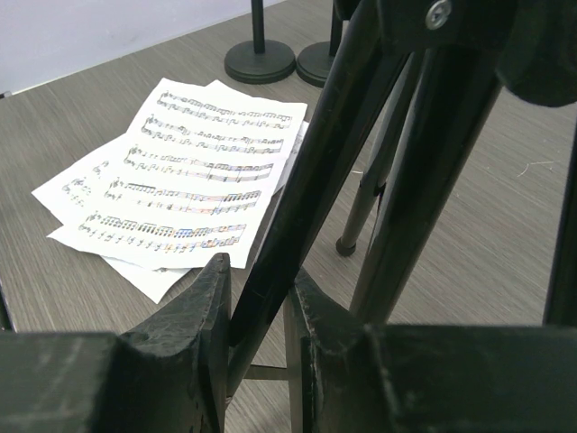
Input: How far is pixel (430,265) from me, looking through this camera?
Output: 373 millimeters
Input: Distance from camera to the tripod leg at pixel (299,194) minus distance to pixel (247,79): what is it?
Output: -465 millimeters
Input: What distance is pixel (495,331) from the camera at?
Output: 35 millimeters
